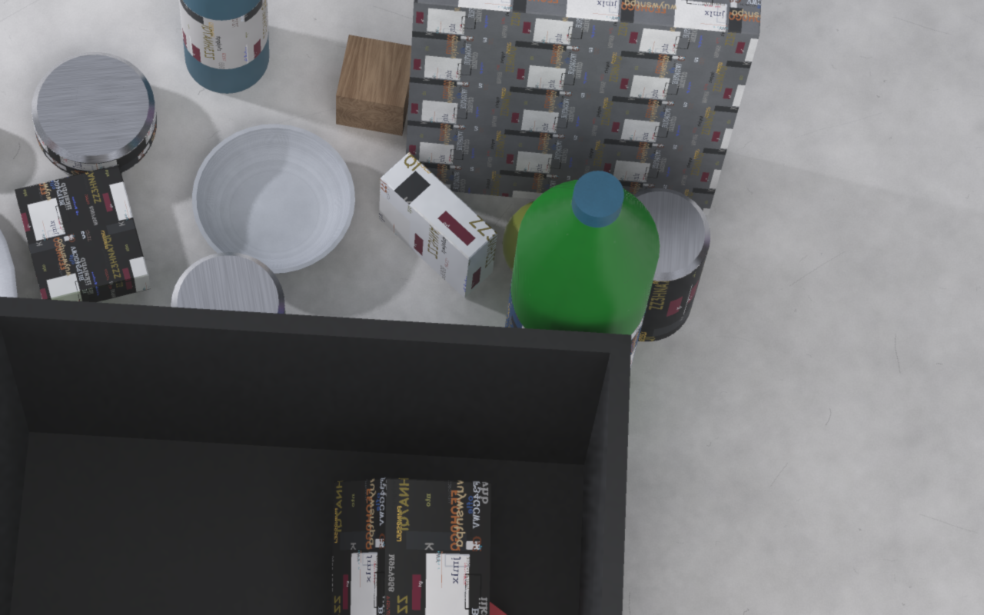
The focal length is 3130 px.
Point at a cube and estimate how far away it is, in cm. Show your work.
Location: (373, 85)
Edges: (367, 129), (382, 41)
Span in pixels = sqrt((382 - 367)^2 + (129 - 41)^2) = 89 px
True span: about 6.4 cm
Distance = focal length * true span / span in pixels = 3130 * 6.4 / 89 = 225.1 cm
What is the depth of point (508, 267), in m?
2.172
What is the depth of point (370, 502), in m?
1.967
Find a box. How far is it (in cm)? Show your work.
Location: (578, 91)
Edges: (409, 90), (738, 107)
Span in pixels = sqrt((738 - 409)^2 + (107 - 90)^2) = 329 px
True span: about 21.5 cm
Distance = focal length * true span / span in pixels = 3130 * 21.5 / 329 = 204.5 cm
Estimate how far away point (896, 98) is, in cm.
223.3
